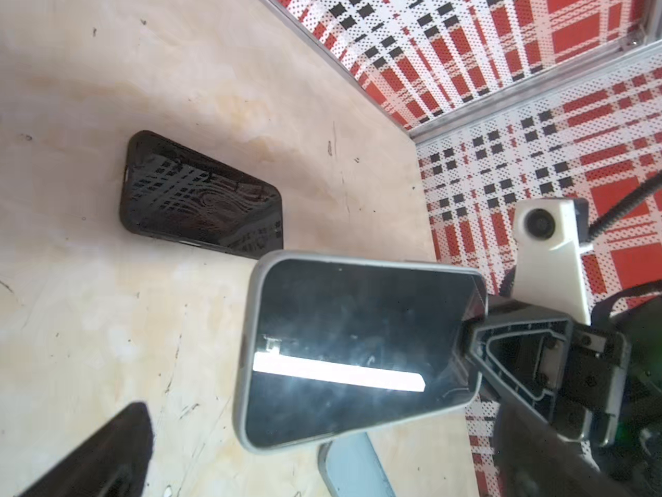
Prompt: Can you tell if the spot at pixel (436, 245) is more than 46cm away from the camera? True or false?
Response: true

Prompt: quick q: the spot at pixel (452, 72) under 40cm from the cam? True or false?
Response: false

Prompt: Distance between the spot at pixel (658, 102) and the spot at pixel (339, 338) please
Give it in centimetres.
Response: 79.6cm

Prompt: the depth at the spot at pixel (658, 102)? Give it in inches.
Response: 24.6in

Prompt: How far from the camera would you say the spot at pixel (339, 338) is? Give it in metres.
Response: 0.155m

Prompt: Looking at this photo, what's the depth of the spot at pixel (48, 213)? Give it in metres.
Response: 0.198m

